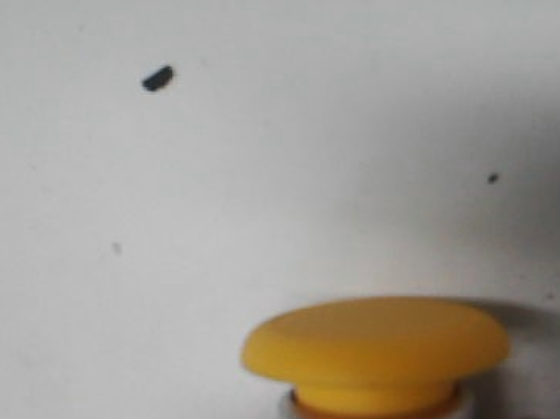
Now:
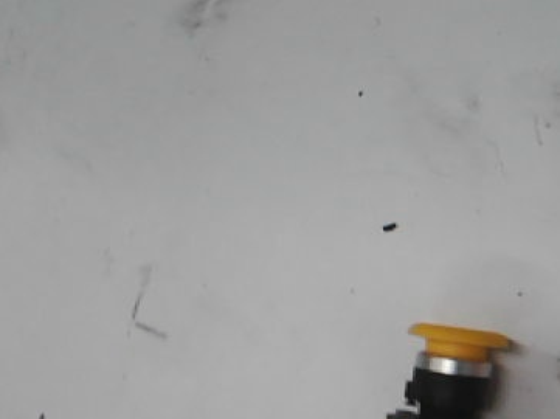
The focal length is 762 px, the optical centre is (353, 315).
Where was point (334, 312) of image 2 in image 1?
[89, 305]
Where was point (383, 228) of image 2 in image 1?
[146, 85]
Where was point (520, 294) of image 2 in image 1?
[496, 179]
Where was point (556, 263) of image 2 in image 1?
out of view
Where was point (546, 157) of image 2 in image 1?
out of view
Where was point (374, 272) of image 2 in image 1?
[152, 196]
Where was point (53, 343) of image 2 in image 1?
out of view
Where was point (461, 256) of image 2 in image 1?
[338, 117]
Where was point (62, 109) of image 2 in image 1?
out of view
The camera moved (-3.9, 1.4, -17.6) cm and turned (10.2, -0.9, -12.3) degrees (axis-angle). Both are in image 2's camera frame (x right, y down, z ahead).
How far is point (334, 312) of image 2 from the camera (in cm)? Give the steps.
Match in image 1: (89, 305)
Lens distortion: small
With the camera's turn undone = (89, 305) rotated by (-10.2, 0.9, 12.3) degrees = (94, 385)
Shift in x = 94 - 334 = -240 px
Pixels from centre = 94 - 353 = -259 px
Depth = (focal length * move right - pixels from centre * move ahead) / shift = (762 * (-3.9) - (-259) * (-17.6)) / (-240) = (-2971.8 - 4558.4) / (-240) = -7530.2 / (-240) = 31.4 cm
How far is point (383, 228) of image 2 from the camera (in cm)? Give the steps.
Match in image 1: (146, 85)
Lens distortion: small
With the camera's turn undone = (146, 85) rotated by (-10.2, 0.9, 12.3) degrees = (204, 191)
Shift in x = 204 - 383 = -179 px
Pixels from centre = 204 - 353 = -149 px
Depth = (focal length * move right - pixels from centre * move ahead) / shift = (762 * (-3.9) - (-149) * (-17.6)) / (-179) = (-2971.8 - 2622.4) / (-179) = -5594.2 / (-179) = 31.3 cm
